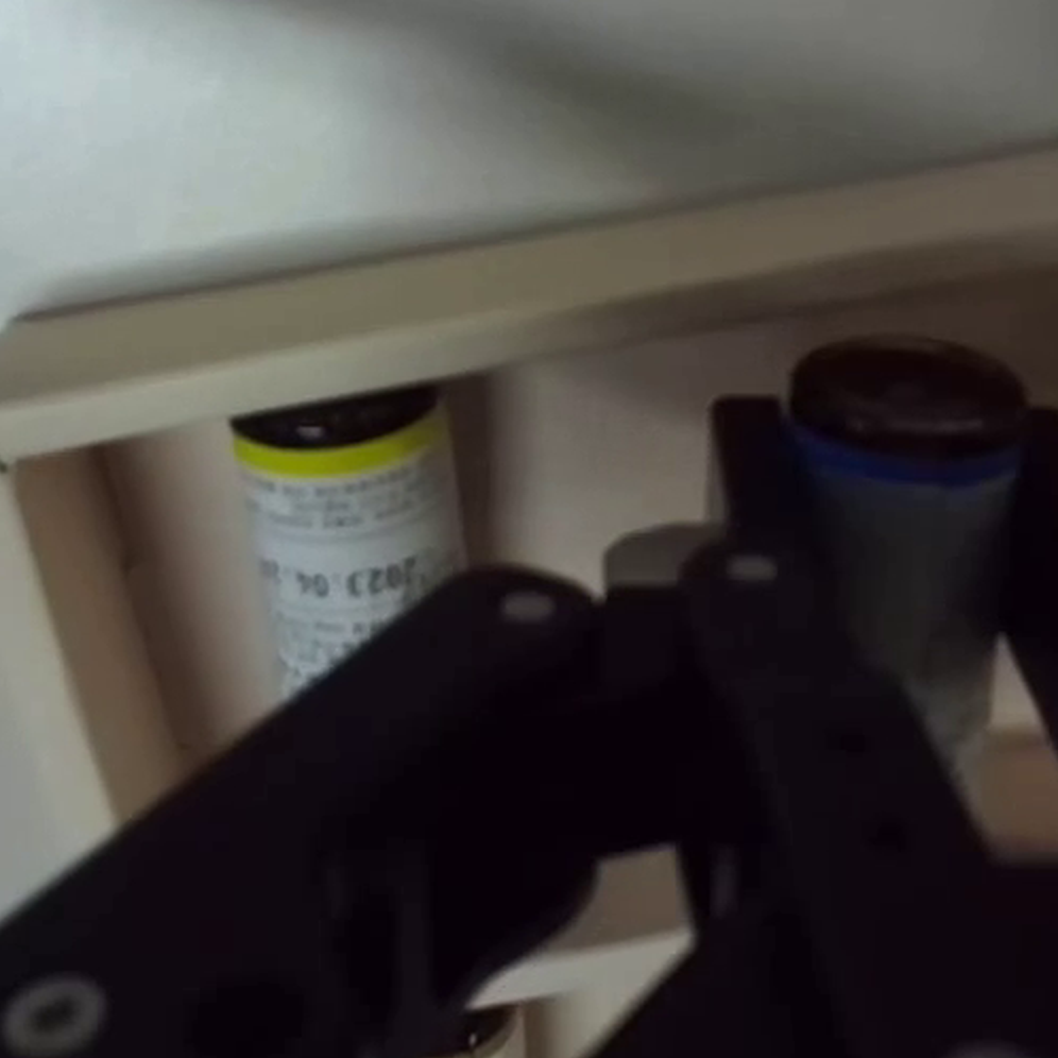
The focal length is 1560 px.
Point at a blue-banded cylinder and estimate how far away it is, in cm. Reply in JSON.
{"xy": [916, 572], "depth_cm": 14.8}
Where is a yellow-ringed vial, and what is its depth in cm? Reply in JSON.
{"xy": [351, 549], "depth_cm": 17.3}
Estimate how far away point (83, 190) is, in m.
0.177
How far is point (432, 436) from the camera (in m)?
0.175
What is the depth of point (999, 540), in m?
0.150
